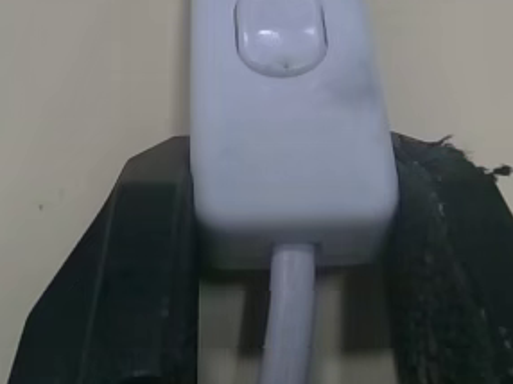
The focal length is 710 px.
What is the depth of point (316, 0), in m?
0.093
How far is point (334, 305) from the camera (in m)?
0.091
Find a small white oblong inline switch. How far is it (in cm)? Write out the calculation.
Pixel: (280, 18)
Opposite edges: (235, 27), (323, 27)
Span in pixels = 323 - 235 = 88 px
True span ≈ 1.1 cm
Distance = focal length × true span / span in pixels = 710 × 1.1 / 88 = 8.9 cm
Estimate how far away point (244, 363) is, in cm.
8.8
